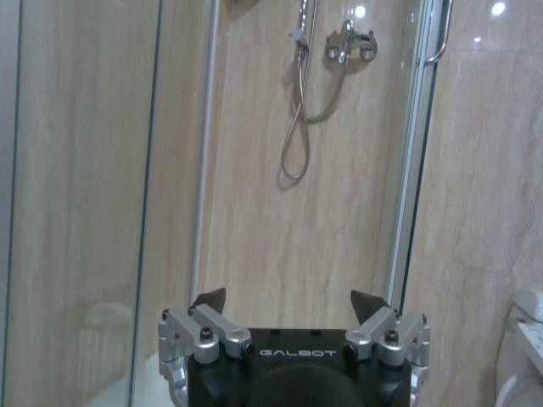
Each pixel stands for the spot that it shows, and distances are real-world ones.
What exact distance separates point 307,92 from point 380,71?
0.299m

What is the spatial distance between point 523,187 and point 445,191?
0.241m

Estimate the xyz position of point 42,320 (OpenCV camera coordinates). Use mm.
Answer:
(-572, 209, 670)

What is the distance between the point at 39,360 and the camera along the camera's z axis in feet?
2.214

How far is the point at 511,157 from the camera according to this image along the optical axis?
3.223 ft

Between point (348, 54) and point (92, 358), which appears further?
point (348, 54)

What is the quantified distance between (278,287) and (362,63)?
0.799m

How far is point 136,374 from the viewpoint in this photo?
864mm

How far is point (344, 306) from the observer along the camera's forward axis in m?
1.154

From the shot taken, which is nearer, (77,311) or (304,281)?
(77,311)

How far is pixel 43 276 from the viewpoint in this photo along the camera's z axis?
65.7cm

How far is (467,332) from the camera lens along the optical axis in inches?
40.44

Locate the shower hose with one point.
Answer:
(301,111)

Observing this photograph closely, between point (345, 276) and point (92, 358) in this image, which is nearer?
point (92, 358)

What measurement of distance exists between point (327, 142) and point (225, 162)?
48.2 cm

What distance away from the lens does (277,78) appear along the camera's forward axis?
4.048 feet

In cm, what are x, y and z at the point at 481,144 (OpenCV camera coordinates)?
(75.0, -17.1, 100.9)

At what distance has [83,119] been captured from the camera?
0.704m
